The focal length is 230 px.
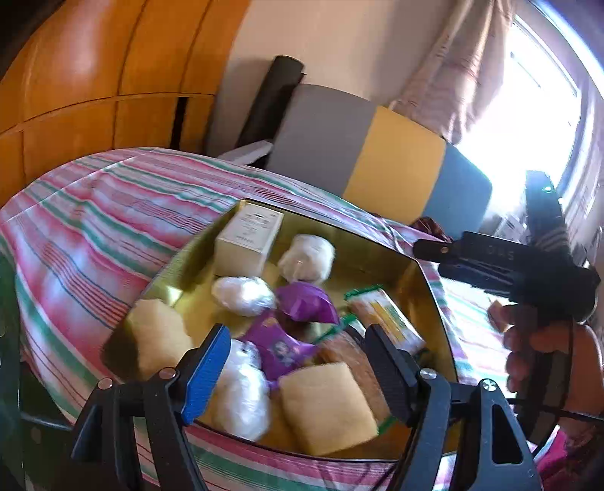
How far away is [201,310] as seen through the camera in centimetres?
20.7

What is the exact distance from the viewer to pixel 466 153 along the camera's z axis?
1016mm

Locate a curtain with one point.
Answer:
(469, 69)

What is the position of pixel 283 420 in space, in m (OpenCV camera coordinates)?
(-0.010, 0.120, 0.148)

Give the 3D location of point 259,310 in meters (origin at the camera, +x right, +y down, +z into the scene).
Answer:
(-0.034, 0.042, 0.204)

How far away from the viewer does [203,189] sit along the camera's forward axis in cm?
39.8

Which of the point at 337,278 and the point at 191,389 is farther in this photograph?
the point at 337,278

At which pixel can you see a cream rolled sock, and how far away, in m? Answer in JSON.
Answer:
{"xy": [307, 258], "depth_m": 0.258}

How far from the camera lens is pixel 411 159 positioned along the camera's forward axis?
87.2 centimetres

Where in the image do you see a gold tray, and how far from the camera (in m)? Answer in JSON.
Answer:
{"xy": [378, 249], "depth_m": 0.317}

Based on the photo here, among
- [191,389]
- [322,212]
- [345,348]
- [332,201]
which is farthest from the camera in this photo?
[332,201]

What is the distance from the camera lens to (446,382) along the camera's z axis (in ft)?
0.206

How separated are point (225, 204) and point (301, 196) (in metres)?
0.177

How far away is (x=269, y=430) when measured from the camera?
5.52 inches

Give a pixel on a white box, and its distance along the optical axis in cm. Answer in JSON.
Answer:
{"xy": [249, 238], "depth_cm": 23.6}

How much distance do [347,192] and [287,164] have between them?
0.972 ft

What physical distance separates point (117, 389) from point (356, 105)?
1.130 metres

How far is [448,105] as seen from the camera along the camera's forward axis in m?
0.740

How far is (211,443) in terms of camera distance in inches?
4.67

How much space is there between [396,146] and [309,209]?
2.388 ft

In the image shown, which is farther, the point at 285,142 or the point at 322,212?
the point at 285,142

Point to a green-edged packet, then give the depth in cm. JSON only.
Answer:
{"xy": [385, 317], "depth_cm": 23.3}
